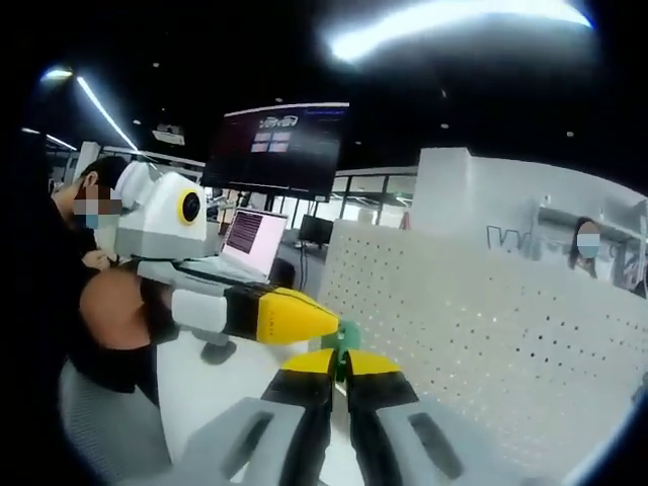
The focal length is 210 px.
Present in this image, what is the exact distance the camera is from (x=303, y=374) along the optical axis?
76 millimetres

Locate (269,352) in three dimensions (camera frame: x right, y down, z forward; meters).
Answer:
(-0.171, 0.272, 0.492)

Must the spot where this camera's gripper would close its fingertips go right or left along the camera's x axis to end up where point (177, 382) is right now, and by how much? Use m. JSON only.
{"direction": "left", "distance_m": 0.320}

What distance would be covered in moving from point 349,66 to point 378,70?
0.308m

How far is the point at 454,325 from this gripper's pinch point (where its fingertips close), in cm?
21.3

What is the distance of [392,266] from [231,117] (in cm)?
88.4

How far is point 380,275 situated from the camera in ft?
1.224

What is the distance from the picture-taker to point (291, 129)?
2.097 ft

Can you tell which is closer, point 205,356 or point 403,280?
point 403,280

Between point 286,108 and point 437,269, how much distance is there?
0.728m

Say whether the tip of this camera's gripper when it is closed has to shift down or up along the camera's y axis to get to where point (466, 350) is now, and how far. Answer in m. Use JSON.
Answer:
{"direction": "down", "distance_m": 0.089}

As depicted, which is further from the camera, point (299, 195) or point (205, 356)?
point (299, 195)

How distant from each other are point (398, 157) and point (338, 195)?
78.27 inches

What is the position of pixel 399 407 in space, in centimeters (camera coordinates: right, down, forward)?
(2.0, 4.9, 5.1)

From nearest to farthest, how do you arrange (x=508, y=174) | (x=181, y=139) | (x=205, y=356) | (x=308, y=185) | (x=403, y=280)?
(x=403, y=280)
(x=205, y=356)
(x=308, y=185)
(x=508, y=174)
(x=181, y=139)

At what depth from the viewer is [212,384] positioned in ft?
1.018

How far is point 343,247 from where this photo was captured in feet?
1.483

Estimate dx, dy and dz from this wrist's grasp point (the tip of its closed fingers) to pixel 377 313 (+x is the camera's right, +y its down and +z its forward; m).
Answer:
(0.063, 0.061, 0.239)

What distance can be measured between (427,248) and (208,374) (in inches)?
19.22

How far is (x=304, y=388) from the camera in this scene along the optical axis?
2.56 inches

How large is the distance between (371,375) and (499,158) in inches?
125.25

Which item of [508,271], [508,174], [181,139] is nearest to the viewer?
[508,271]

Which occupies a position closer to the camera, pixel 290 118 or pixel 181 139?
pixel 290 118

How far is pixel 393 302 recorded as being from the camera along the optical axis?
13.56 inches

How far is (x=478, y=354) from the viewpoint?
221mm

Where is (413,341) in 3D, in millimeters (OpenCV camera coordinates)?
(124, 149, 304)

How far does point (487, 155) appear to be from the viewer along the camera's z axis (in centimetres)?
218.0
